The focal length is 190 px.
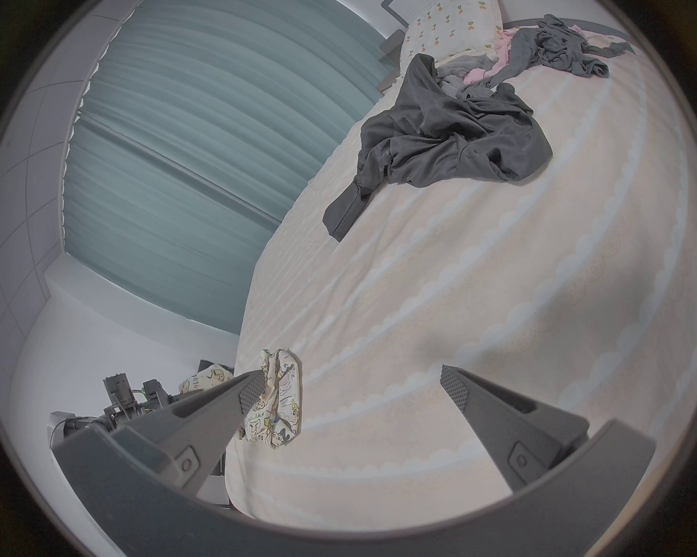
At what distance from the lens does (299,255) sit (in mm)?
606

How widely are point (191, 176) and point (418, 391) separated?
1.791 meters

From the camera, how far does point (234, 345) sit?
208.5cm

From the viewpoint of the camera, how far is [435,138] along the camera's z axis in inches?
8.72

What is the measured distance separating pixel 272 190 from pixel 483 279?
154.1 centimetres

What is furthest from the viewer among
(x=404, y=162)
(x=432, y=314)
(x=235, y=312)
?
(x=235, y=312)

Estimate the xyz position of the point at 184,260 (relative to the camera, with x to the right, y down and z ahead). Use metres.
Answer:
(-1.602, -0.178, 1.472)

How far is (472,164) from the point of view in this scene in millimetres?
182

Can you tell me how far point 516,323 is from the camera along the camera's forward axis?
0.390ft

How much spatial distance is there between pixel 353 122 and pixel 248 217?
1.116 m

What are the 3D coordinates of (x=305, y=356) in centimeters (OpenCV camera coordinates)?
(-8.0, 14.5, 33.2)

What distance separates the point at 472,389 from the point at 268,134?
5.184 feet

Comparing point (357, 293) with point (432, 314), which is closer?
point (432, 314)

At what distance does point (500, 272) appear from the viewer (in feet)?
0.475

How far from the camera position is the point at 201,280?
5.473ft

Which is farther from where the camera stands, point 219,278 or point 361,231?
point 219,278

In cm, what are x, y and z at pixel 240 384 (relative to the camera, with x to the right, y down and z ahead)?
(-4.8, 4.7, 6.9)

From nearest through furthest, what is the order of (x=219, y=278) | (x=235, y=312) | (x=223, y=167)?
(x=223, y=167)
(x=219, y=278)
(x=235, y=312)

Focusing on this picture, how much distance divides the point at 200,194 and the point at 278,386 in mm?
1597

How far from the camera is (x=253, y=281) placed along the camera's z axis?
1.172 m

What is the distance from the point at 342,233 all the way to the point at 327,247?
0.074 metres

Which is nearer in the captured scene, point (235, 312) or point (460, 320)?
point (460, 320)

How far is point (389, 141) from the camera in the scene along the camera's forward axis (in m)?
0.272
